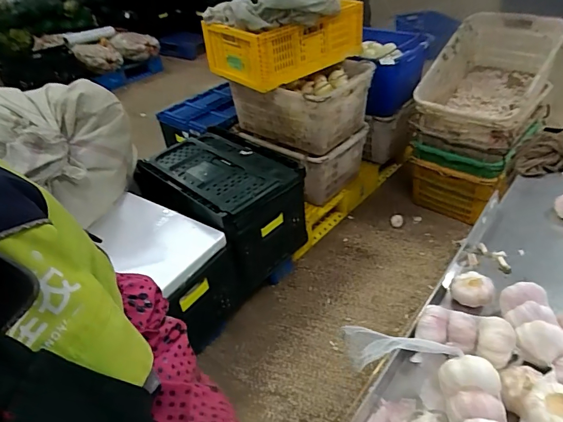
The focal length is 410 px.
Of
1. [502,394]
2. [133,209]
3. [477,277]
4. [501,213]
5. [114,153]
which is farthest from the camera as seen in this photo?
[133,209]

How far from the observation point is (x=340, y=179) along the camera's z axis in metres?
2.02

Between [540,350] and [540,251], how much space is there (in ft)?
0.81

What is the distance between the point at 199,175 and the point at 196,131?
50.7 cm

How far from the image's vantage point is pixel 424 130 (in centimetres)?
181.0

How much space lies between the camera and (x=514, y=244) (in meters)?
0.73

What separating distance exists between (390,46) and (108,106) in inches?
54.27

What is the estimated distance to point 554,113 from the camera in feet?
7.80

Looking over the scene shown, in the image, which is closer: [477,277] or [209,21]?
[477,277]

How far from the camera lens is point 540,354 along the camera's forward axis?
0.51 meters

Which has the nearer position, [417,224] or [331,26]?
[331,26]

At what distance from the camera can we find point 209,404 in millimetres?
359

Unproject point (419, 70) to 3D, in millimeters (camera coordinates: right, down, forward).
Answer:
(613, -624, 1820)

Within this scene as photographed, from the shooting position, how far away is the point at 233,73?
1.74 metres

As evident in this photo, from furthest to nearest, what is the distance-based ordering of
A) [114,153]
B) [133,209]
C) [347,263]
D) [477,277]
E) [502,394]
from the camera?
[347,263]
[133,209]
[114,153]
[477,277]
[502,394]

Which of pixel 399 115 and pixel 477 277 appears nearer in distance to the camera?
pixel 477 277

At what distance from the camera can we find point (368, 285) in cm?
179.2

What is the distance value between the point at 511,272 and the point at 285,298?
1.19 meters

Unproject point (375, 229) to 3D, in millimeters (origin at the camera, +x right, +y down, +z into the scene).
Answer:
(472, 94, 2056)

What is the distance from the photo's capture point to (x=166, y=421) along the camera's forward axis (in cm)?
33.7

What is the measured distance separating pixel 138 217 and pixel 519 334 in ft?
4.29

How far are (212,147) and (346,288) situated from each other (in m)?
0.84

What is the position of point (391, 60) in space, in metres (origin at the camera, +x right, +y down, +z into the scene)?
(0.481, -0.656, 1.789)
